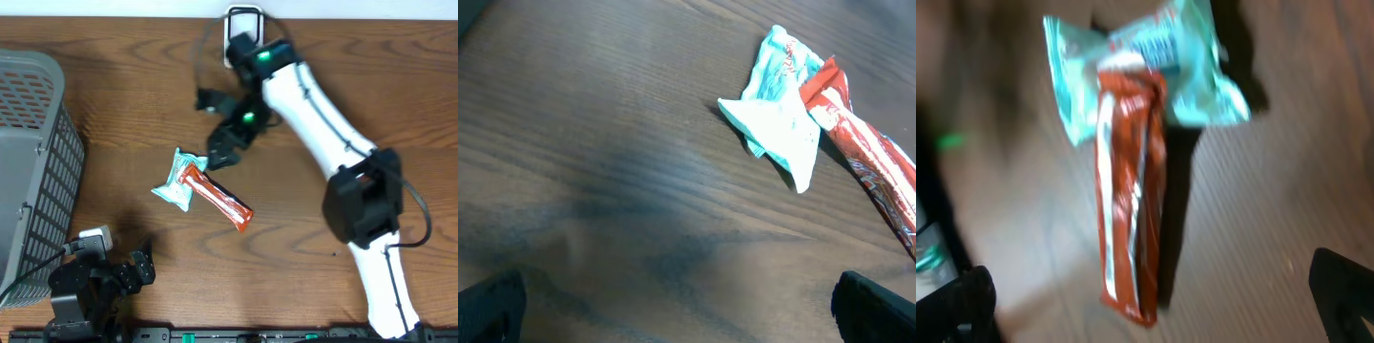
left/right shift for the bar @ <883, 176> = Right by 149 mm
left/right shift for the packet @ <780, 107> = Right by 69 mm
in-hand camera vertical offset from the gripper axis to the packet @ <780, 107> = Up by 20 mm
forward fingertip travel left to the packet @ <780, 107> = 145 mm
